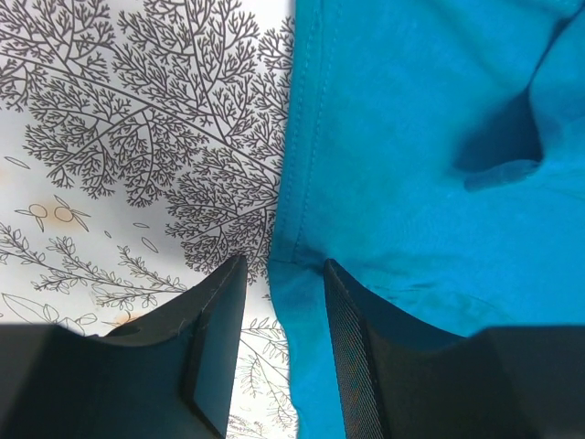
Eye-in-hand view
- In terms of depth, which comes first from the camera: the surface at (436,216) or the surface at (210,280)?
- For the surface at (436,216) versus the surface at (210,280), closer to the camera is the surface at (210,280).
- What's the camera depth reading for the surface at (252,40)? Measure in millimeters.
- The image puts the surface at (252,40) at a depth of 105 millimeters.
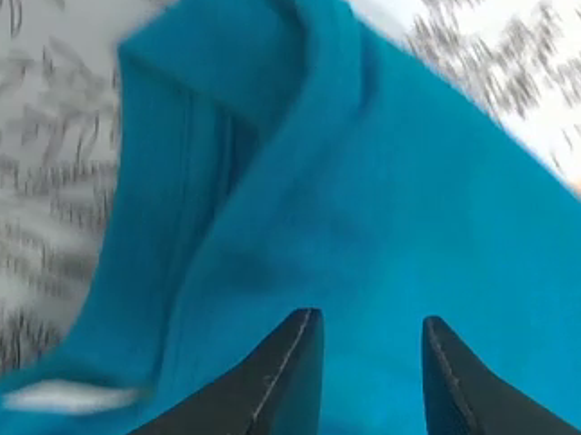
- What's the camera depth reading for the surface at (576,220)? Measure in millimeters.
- The image puts the surface at (576,220) at a depth of 169 millimeters.
